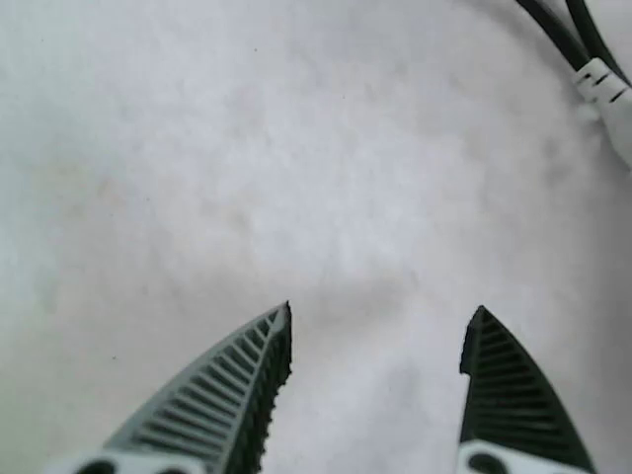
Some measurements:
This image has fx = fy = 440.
| point 576,166 camera distance | 0.14 metres |
| estimated depth of point 97,419 | 0.17 metres |
| point 23,406 depth (from camera) | 0.18 metres |
